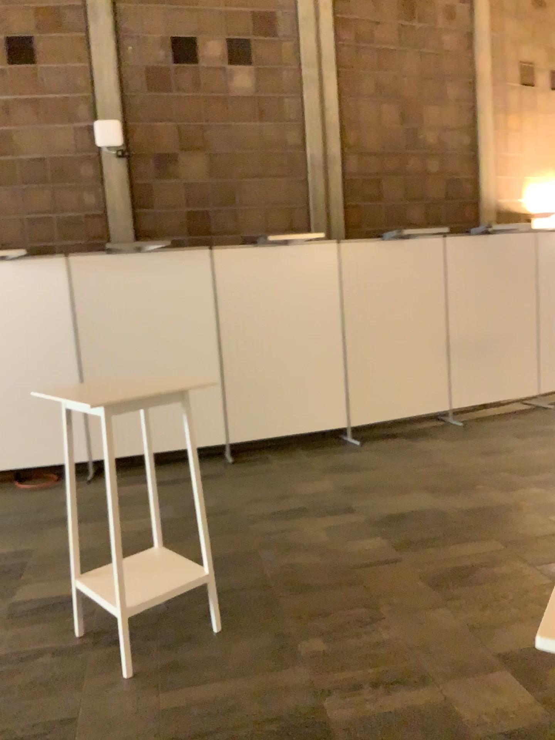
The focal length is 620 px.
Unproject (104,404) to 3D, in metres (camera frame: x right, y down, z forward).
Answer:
(-0.73, 0.18, 2.65)

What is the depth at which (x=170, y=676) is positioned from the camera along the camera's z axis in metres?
2.56

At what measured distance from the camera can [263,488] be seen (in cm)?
484

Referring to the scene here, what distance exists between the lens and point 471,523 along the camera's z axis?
3.89 metres

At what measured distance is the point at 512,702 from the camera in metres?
2.28

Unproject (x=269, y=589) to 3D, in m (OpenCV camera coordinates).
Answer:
(-0.04, 1.18, 3.21)

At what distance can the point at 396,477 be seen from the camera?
488 centimetres

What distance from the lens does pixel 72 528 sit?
9.33 feet

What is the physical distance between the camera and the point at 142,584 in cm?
284

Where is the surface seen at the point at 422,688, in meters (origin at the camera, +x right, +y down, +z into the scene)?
(0.56, 1.25, 2.39)

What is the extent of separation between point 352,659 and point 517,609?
83 cm

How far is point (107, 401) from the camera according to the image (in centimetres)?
266

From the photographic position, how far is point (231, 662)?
2.63 meters

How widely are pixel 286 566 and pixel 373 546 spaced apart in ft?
1.80

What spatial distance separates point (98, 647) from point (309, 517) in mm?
1730

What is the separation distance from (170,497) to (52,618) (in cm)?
168
